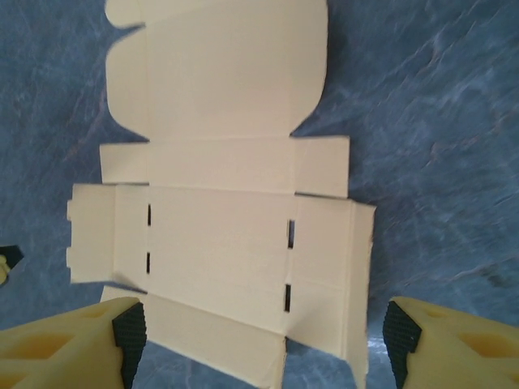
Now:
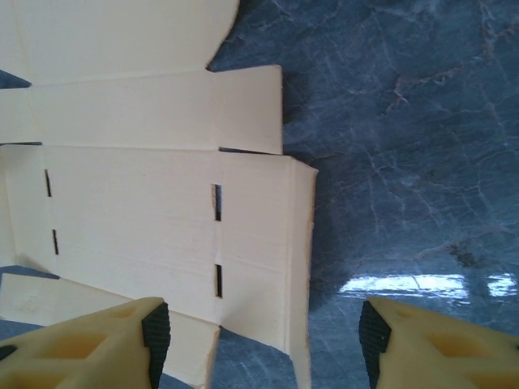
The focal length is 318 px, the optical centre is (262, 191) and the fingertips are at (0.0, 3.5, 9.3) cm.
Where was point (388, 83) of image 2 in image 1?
[426, 147]
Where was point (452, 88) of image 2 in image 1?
[473, 151]
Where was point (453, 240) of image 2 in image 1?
[483, 264]
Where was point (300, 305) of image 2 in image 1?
[358, 318]
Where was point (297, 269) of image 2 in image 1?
[356, 288]
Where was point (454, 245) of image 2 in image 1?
[484, 269]
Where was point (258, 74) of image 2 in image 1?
[331, 141]
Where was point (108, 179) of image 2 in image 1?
[201, 213]
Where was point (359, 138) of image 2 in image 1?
[406, 186]
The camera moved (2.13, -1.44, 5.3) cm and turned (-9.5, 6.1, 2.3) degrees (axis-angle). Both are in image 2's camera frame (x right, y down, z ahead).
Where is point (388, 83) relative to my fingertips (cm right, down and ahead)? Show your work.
Match in image 1: (426, 147)
Lens distortion: small
Without the rotation = (426, 147) rotated by (9.5, -6.1, -2.3) degrees = (388, 89)
Disparity in y = 89 - 83 = 6 px, too small to triangulate
Estimated depth ~ 12.5 cm
Right of the camera = (x - centre x) * depth / focal length = (388 - 262) * 12.5 / 318 = 5.0 cm
Down from the camera = (y - centre y) * depth / focal length = (83 - 191) * 12.5 / 318 = -4.2 cm
From the fingertips = (right, down, depth) - fingertips = (5.0, -4.2, 12.5) - (0.0, 3.5, 9.3) = (5.0, -7.7, 3.2) cm
Between the fingers? no
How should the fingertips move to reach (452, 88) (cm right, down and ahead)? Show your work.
Match in image 1: (473, 151)
Lens distortion: small, but there's too little parallax to triangulate reliably
Estimated depth ~ 11.7 cm
Right of the camera = (x - centre x) * depth / focal length = (452 - 262) * 11.7 / 318 = 7.0 cm
Down from the camera = (y - centre y) * depth / focal length = (88 - 191) * 11.7 / 318 = -3.8 cm
From the fingertips = (right, down, depth) - fingertips = (7.0, -3.8, 11.7) - (0.0, 3.5, 9.3) = (7.0, -7.3, 2.4) cm
Between the fingers? no
